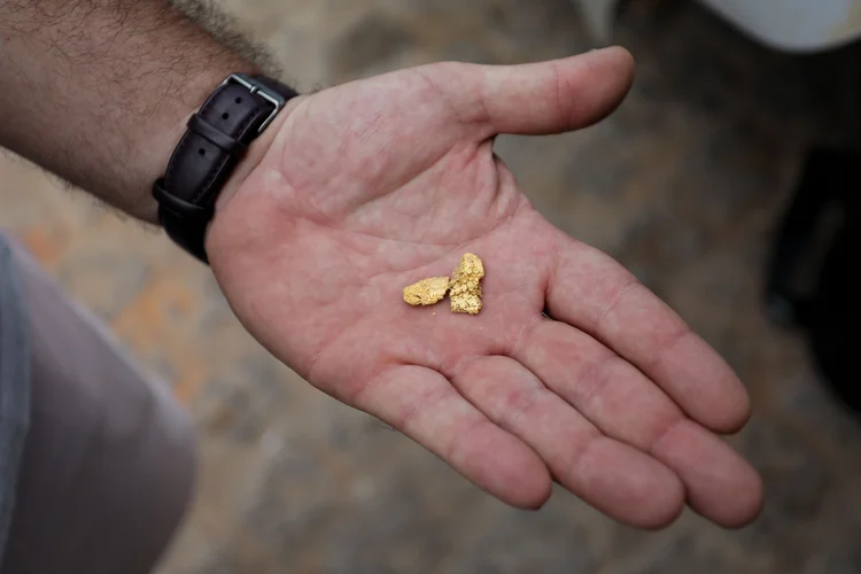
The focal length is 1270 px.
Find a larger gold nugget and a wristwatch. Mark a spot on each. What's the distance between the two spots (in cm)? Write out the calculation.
Larger gold nugget: at (466, 285), depth ≈ 37.8 cm
Wristwatch: at (215, 154), depth ≈ 39.2 cm
Offset in the image plane ≈ 8.7 cm
Depth offset = 39.2 - 37.8 = 1.4 cm
Distance = √(offset in the image plane² + depth offset²) = √(8.7² + 1.4²) = 8.8 cm
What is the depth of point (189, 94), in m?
0.405
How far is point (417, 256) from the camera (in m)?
0.390
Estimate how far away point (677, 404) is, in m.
0.352
